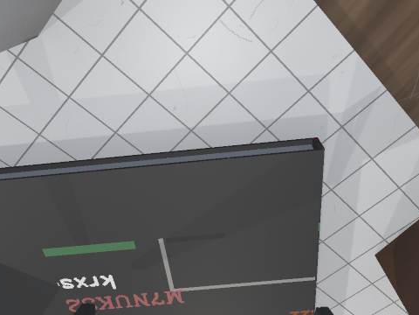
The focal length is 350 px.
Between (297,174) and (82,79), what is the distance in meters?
0.076

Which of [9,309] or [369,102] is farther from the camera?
[9,309]

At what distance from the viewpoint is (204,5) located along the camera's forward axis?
100 mm

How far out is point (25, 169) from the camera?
125 millimetres

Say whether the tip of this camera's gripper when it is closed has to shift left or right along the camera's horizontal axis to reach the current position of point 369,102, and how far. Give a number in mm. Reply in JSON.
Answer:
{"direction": "right", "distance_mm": 54}

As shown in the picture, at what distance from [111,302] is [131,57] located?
0.101 metres

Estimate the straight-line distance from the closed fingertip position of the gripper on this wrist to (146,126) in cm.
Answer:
7.3

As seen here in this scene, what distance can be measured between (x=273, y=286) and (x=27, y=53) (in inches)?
4.84

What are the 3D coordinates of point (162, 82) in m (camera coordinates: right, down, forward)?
(-0.015, -0.024, 0.111)

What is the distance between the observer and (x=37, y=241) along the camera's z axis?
0.130m

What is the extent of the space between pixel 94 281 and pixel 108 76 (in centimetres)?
8.3

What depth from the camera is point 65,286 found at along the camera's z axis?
14.2 cm

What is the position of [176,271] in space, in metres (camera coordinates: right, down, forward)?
(-0.013, 0.045, 0.138)

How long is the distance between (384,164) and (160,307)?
0.107 meters

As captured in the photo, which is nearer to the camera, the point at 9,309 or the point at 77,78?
the point at 77,78

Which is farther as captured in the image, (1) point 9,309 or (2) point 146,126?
(1) point 9,309

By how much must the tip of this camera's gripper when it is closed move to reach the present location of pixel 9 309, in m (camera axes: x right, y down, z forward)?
(-0.083, 0.007, 0.016)

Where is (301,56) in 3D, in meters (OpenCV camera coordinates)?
(0.028, -0.031, 0.107)

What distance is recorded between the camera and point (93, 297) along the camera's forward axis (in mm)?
145

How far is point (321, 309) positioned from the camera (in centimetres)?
13.1

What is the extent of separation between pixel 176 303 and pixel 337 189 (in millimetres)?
81

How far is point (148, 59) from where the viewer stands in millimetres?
107

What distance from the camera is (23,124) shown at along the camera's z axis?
0.117 metres

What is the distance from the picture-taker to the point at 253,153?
0.119 meters
